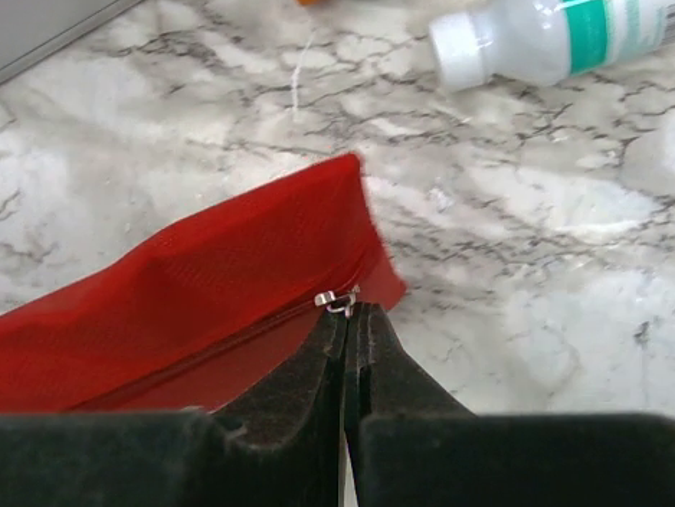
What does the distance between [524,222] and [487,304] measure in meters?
0.04

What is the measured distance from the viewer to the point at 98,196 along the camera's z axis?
27.0 cm

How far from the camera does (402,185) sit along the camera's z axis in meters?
0.24

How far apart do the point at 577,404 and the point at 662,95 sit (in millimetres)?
130

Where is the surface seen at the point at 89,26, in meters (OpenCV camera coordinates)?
(-0.115, -0.105, 0.269)

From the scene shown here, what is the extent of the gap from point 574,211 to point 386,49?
0.346ft

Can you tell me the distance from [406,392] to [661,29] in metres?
0.18

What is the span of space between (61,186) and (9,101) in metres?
0.05

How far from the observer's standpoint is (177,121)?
26.3cm

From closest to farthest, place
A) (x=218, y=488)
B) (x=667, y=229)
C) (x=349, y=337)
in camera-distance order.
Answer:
(x=218, y=488)
(x=349, y=337)
(x=667, y=229)

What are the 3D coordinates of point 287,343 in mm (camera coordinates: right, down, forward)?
(-15, 28, 178)

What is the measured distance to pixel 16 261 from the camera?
0.28 meters

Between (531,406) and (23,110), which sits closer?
(531,406)

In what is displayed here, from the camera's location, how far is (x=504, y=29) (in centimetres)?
19.6

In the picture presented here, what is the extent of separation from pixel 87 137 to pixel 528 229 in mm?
205

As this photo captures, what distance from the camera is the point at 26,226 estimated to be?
278mm

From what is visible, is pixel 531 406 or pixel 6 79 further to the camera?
pixel 6 79

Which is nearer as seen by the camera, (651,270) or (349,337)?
(349,337)

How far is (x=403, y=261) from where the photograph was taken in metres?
0.24

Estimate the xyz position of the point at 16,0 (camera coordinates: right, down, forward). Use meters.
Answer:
(-0.129, -0.102, 0.235)

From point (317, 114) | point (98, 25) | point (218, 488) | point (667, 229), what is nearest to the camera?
point (218, 488)

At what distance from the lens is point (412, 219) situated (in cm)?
24.0

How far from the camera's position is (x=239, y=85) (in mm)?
257
